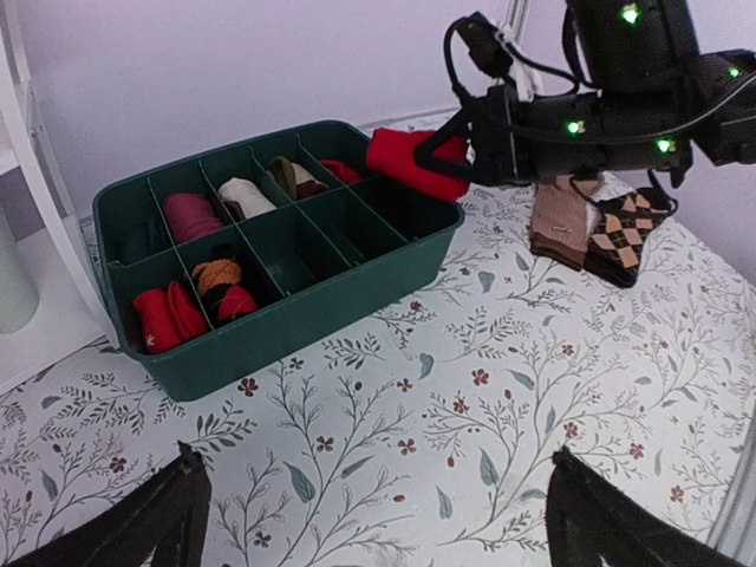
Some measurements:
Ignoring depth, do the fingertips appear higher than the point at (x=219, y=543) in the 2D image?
Yes
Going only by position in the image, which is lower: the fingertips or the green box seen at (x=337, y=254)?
The fingertips
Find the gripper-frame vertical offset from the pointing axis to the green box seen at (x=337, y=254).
4.0 centimeters down
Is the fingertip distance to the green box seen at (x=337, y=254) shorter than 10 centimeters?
No
